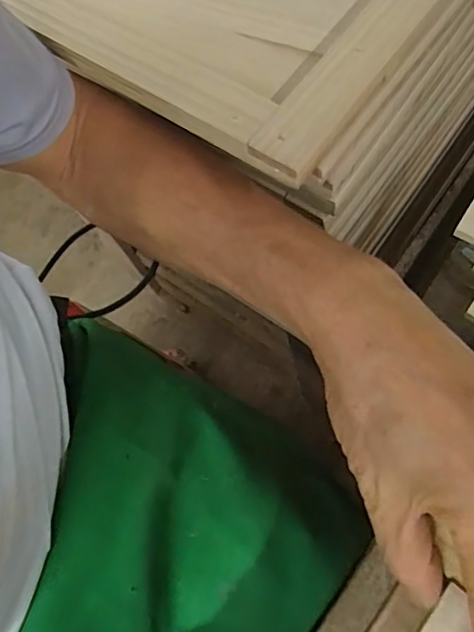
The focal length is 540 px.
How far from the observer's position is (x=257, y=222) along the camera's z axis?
246 millimetres

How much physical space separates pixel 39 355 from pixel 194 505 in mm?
117

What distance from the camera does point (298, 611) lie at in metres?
0.306

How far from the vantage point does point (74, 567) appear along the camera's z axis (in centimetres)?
27.0

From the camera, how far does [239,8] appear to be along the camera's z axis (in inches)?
10.62

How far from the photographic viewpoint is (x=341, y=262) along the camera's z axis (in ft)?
0.751

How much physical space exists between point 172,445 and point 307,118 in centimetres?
19.0

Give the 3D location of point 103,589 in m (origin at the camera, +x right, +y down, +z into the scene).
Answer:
(-0.062, 0.123, 0.271)

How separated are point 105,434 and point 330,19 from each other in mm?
245

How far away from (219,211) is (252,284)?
0.040 m

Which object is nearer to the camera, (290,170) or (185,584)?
(290,170)

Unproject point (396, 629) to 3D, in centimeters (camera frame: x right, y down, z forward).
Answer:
(6.5, 12.4, 24.2)

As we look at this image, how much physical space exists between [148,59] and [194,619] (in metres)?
0.286

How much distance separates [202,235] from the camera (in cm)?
26.1

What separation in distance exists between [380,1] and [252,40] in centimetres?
6.5

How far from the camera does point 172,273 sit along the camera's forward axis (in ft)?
2.886

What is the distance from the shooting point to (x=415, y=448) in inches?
7.67

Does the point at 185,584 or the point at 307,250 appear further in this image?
the point at 185,584

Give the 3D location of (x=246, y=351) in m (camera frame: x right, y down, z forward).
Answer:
(0.017, 0.052, 0.967)

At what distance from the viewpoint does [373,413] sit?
0.204m
